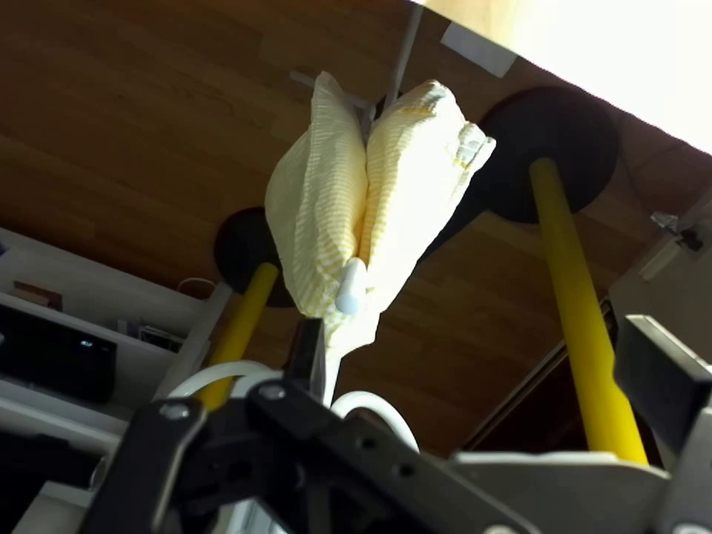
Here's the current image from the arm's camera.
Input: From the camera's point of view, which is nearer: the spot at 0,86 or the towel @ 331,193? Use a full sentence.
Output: Of the spot at 0,86 and the towel @ 331,193, the camera is closer to the towel @ 331,193.
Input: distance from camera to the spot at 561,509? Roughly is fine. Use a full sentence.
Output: In this image, the depth of the spot at 561,509 is roughly 83 millimetres.
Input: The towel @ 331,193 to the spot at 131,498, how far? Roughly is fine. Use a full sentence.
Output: The towel @ 331,193 and the spot at 131,498 sit about 388 millimetres from each other.
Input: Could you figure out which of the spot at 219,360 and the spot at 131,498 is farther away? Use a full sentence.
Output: From the camera's viewpoint, the farther of the spot at 219,360 and the spot at 131,498 is the spot at 219,360.
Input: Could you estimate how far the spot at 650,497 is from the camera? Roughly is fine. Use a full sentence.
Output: By my estimate, the spot at 650,497 is 85 millimetres from the camera.
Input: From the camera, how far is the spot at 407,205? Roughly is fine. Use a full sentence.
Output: The spot at 407,205 appears at a camera distance of 450 millimetres.
